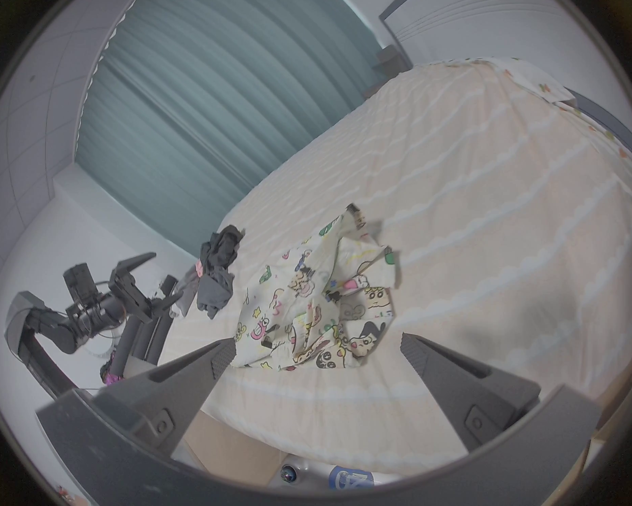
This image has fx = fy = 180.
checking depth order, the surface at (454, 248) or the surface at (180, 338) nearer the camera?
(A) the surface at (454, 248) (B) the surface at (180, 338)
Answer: A
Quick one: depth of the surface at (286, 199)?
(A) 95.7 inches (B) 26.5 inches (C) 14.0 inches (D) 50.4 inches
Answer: B
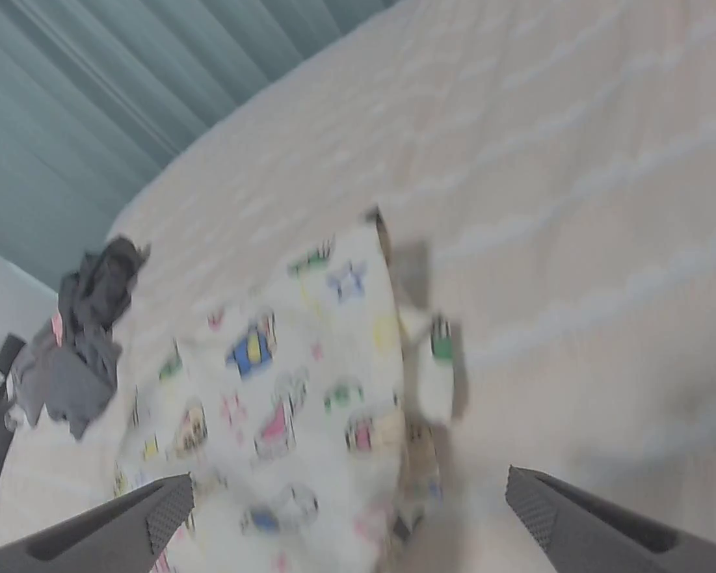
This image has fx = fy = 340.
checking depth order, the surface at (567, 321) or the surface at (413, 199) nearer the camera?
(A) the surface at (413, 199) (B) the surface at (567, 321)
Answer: B
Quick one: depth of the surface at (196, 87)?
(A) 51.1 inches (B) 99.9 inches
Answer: A
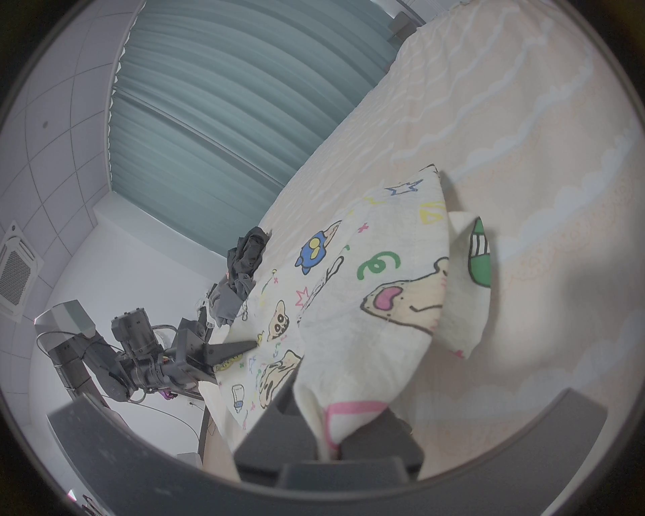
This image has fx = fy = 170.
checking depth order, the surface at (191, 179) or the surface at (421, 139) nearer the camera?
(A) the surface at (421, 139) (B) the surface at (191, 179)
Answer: A
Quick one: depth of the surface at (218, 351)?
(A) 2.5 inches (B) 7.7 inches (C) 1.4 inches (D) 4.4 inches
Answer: B
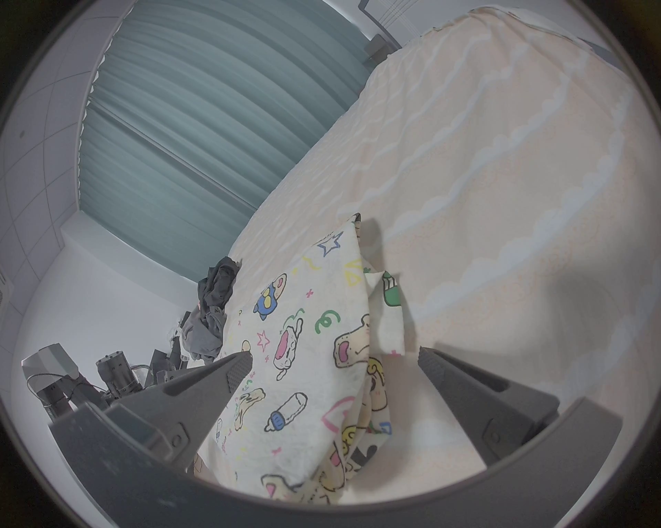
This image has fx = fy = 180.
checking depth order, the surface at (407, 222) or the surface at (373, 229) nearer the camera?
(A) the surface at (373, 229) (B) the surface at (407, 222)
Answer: B
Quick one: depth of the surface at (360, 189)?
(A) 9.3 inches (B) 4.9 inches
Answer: A
